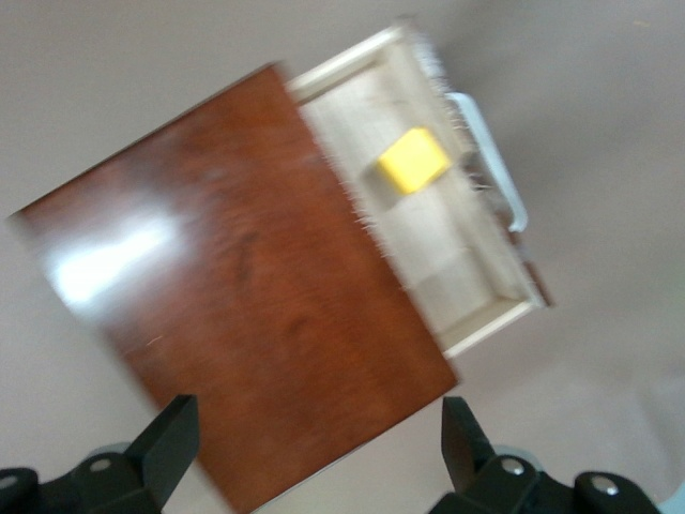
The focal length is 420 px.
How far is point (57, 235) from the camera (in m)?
0.348
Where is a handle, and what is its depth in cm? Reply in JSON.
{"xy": [498, 171], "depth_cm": 41.5}
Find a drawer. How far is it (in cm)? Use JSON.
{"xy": [445, 236], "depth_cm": 60.7}
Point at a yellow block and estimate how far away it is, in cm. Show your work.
Position in the image: (414, 161)
Opposite edges: (397, 141), (430, 181)
Span in the image = sqrt((430 - 397)^2 + (181 - 141)^2) = 52 px
Real span: about 5.9 cm
Depth = focal length * real span / span in the image = 420 * 5.9 / 52 = 47.7 cm
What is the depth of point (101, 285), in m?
0.357
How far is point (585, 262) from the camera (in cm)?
63.6
